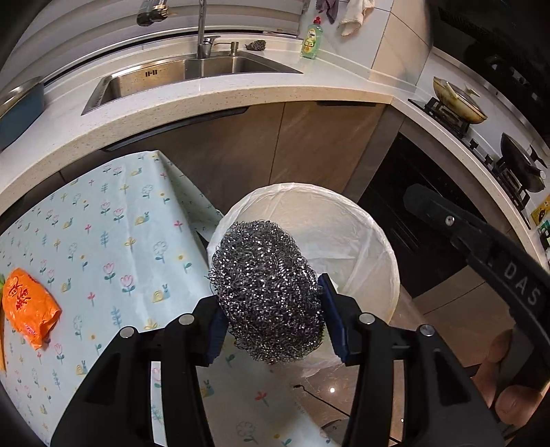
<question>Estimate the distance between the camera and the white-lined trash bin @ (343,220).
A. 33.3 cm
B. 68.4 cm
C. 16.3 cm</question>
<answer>A</answer>
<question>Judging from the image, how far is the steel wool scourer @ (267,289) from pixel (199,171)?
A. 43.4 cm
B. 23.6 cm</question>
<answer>A</answer>
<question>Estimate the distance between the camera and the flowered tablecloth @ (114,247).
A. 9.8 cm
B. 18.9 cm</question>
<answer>B</answer>
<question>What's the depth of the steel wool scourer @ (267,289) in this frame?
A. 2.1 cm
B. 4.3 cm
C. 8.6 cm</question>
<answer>C</answer>
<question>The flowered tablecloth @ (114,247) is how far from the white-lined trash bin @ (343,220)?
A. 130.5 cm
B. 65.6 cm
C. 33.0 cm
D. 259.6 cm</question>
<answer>C</answer>
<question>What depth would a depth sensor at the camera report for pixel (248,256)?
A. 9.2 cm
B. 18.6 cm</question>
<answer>A</answer>
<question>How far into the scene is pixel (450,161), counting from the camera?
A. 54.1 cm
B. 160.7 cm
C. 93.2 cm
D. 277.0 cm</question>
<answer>A</answer>
